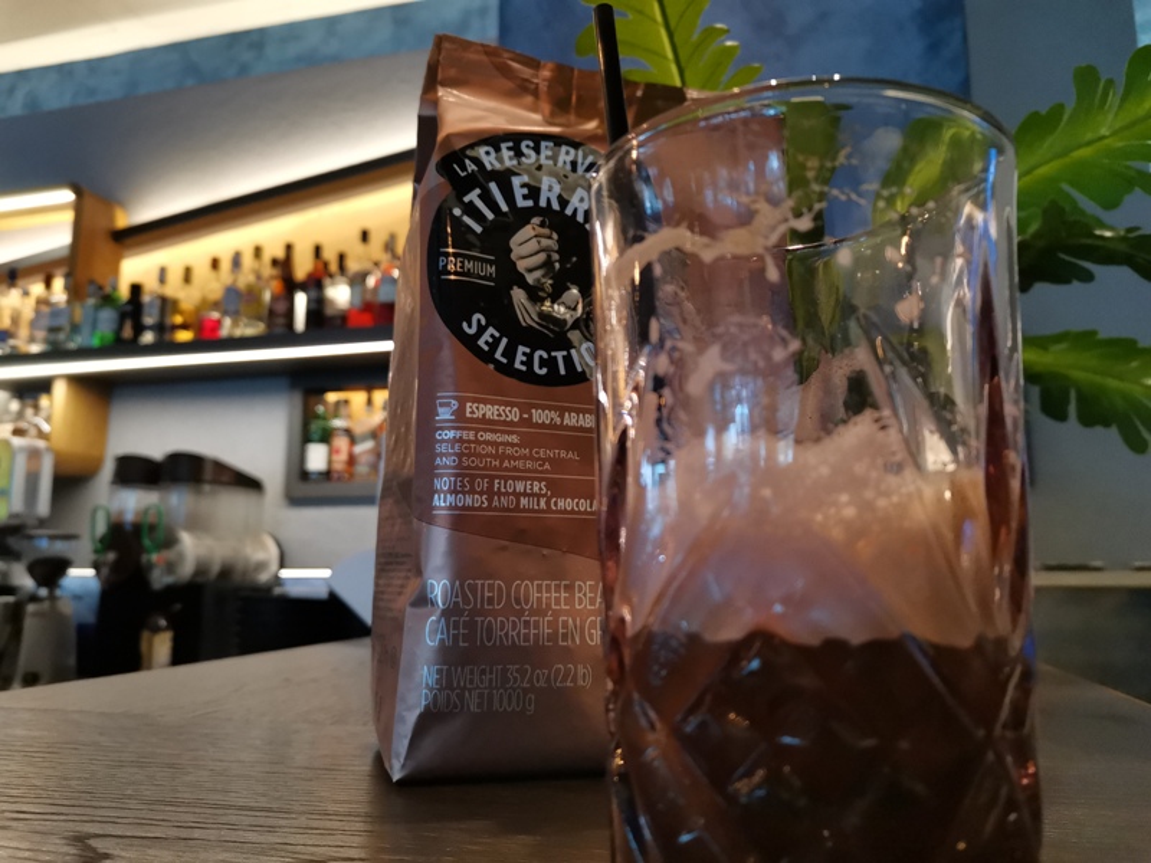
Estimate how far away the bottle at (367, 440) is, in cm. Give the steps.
Edge pixels: (371, 389), (366, 480)
Real size: about 31.7 cm
Apparent size = sqrt((371 - 366)^2 + (480 - 389)^2) = 91 px
Focal length: about 860 px
Distance = focal length * real size / apparent size = 860 * 31.7 / 91 = 299.6 cm
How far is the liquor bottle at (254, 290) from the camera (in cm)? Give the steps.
Edge pixels: (258, 244), (252, 335)
Real size: about 30.6 cm
Apparent size = sqrt((258 - 252)^2 + (335 - 244)^2) = 91 px
Distance = focal length * real size / apparent size = 860 * 30.6 / 91 = 289.2 cm
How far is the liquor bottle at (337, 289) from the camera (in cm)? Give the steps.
Edge pixels: (339, 251), (339, 325)
Real size: about 25.3 cm
Apparent size = 325 - 251 = 74 px
Distance = focal length * real size / apparent size = 860 * 25.3 / 74 = 294.0 cm
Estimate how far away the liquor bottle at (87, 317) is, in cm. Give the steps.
Edge pixels: (90, 280), (78, 347)
Real size: about 23.9 cm
Apparent size = sqrt((90 - 78)^2 + (347 - 280)^2) = 68 px
Distance = focal length * real size / apparent size = 860 * 23.9 / 68 = 302.3 cm
